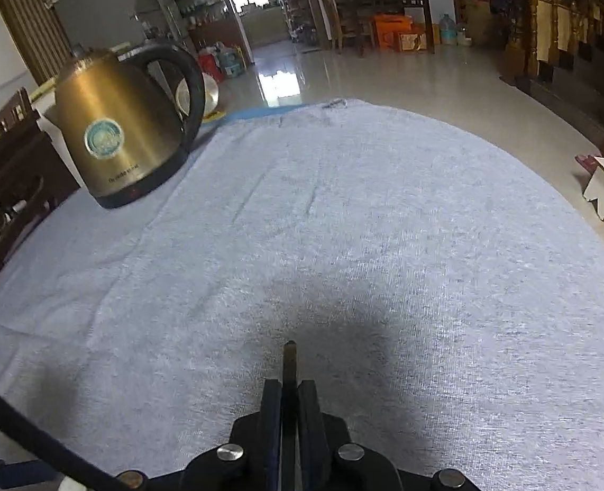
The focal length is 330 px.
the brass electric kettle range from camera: 34 cm
